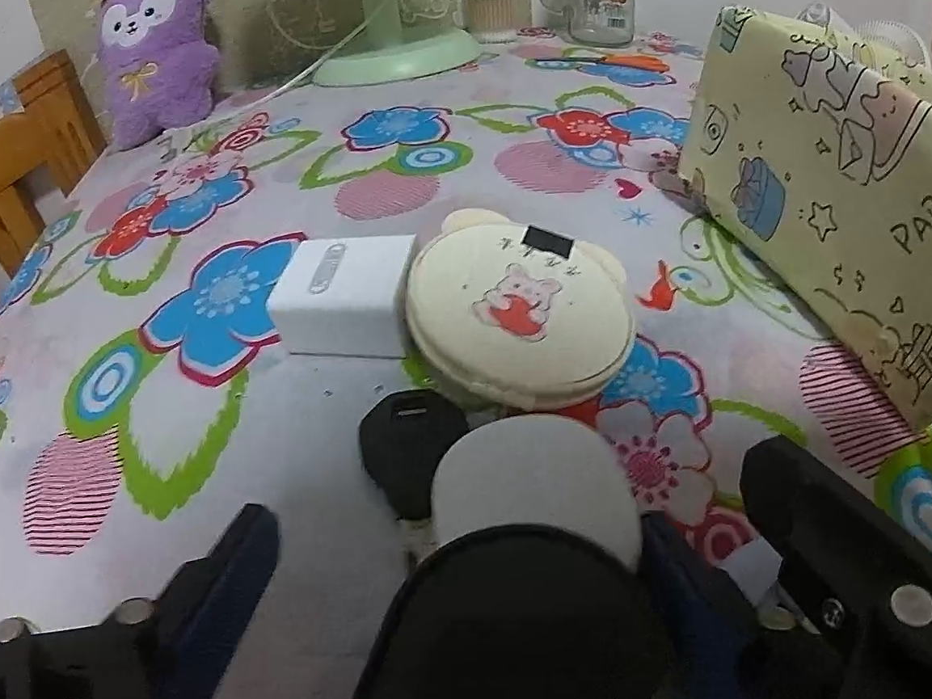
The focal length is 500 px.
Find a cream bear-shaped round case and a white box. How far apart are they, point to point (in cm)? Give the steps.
Cream bear-shaped round case: at (523, 316), depth ≈ 14.7 cm
White box: at (339, 297), depth ≈ 15.3 cm
Offset across the image ≈ 5.7 cm
Depth offset = 15.3 - 14.7 = 0.6 cm
Straight-line distance = √(offset across the image² + depth offset²) = √(5.7² + 0.6²) = 5.7 cm
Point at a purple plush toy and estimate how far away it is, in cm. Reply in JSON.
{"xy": [159, 64], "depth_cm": 35.0}
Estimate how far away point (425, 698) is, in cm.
7.7
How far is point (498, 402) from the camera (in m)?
0.135
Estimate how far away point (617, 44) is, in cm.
42.2
